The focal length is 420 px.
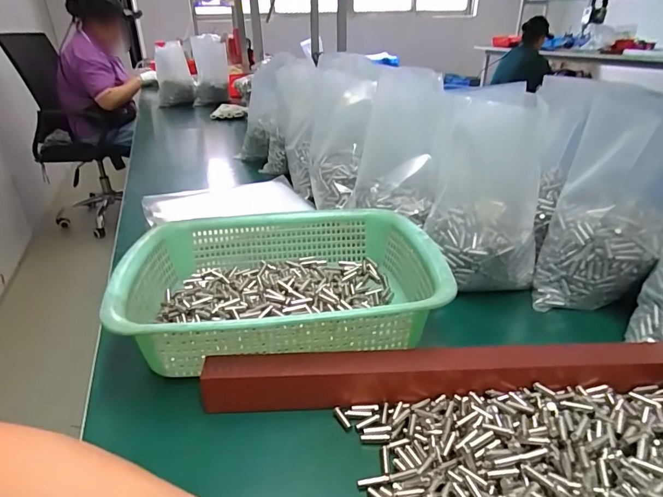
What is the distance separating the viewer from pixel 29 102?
1946 mm

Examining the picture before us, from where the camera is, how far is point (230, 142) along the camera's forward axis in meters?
1.486

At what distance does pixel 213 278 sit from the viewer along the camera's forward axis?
502 mm

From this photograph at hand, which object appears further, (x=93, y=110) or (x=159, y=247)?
(x=93, y=110)

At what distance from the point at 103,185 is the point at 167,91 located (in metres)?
1.207

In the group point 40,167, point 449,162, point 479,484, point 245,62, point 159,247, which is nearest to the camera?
point 479,484

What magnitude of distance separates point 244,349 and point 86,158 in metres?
2.474

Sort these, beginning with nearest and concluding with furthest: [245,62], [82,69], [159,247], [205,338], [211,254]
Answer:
[205,338]
[159,247]
[211,254]
[245,62]
[82,69]

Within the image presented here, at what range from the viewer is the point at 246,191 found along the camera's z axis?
74.2 centimetres

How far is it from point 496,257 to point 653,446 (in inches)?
8.41

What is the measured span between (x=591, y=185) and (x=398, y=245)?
212mm

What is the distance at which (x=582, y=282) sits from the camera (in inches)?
17.88

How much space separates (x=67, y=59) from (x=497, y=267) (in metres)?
2.321

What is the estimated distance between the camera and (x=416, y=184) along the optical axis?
1.920ft

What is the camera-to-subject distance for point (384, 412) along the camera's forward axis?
1.108ft

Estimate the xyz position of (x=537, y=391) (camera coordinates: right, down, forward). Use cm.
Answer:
(16.6, 11.5, 34.0)

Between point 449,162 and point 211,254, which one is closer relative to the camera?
point 449,162

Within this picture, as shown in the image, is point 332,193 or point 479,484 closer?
point 479,484

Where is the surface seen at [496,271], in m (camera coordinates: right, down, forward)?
(0.182, 0.025, 0.466)

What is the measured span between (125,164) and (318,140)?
2164 millimetres

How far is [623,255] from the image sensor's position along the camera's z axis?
0.424m

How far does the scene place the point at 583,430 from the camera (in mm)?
291

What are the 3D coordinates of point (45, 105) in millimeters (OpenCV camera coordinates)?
(-1420, -712, 2101)
